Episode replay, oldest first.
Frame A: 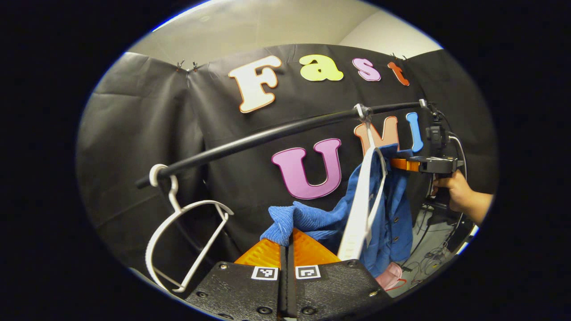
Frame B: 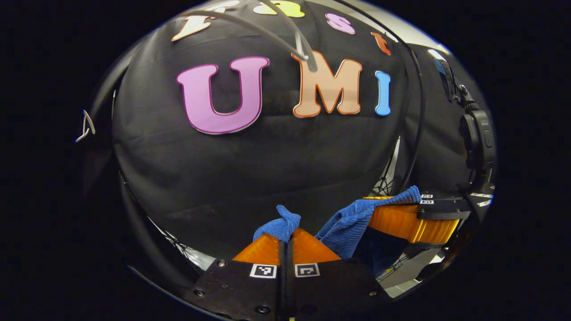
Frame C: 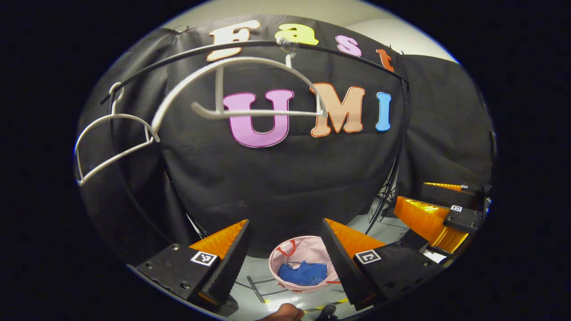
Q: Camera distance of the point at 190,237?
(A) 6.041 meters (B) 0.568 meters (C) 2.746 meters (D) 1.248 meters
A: (B)
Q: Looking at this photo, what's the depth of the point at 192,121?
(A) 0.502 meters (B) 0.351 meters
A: (A)
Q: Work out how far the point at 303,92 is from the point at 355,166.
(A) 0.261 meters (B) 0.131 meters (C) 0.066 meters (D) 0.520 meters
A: (D)
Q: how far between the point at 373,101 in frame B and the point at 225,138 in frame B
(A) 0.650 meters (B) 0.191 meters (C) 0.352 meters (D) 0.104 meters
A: (A)
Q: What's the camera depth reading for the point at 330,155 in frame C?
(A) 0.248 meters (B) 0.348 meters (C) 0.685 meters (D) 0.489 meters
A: (C)
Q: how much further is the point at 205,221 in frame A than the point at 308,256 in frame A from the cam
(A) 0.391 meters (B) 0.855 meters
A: (A)
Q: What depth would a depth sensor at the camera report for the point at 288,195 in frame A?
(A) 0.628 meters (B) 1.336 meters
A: (A)
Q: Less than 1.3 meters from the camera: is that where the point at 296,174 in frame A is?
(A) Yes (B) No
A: (A)
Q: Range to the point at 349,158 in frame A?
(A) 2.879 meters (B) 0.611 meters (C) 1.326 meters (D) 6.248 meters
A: (B)
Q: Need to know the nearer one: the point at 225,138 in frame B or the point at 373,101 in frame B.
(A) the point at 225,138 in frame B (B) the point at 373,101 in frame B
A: (A)
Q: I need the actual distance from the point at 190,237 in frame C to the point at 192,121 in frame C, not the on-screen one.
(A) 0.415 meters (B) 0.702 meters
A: (B)
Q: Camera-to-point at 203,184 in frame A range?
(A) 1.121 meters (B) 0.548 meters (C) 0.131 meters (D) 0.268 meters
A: (B)
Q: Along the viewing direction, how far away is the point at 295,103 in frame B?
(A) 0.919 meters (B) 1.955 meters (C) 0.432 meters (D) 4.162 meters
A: (C)
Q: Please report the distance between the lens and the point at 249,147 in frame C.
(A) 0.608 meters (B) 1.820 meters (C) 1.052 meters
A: (A)
